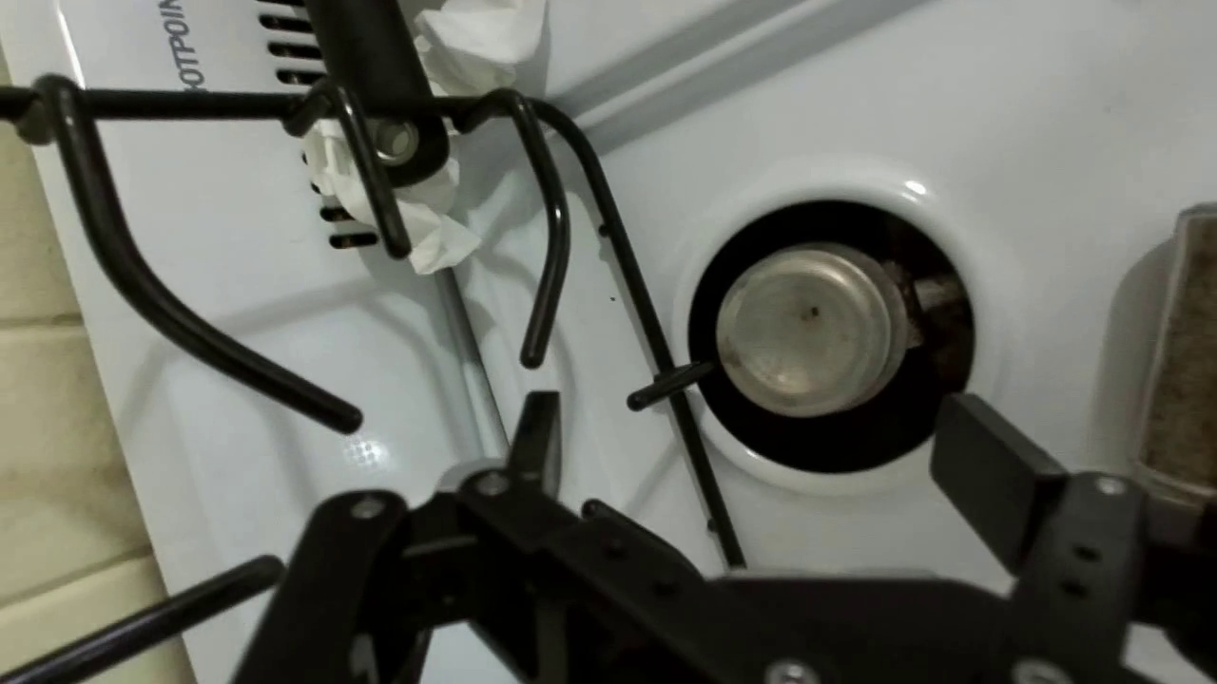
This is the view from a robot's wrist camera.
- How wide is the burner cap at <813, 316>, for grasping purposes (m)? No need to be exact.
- 0.07 meters
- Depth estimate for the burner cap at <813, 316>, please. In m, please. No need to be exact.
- 0.24 meters
